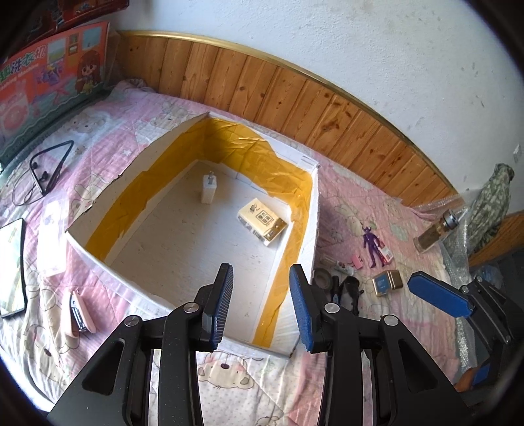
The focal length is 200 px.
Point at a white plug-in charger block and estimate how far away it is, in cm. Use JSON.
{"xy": [209, 192], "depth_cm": 31.1}
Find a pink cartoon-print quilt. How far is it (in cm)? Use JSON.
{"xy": [108, 157], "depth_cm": 30.7}
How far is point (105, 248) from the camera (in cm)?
18.8
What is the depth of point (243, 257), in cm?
29.8
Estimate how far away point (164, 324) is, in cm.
6.4
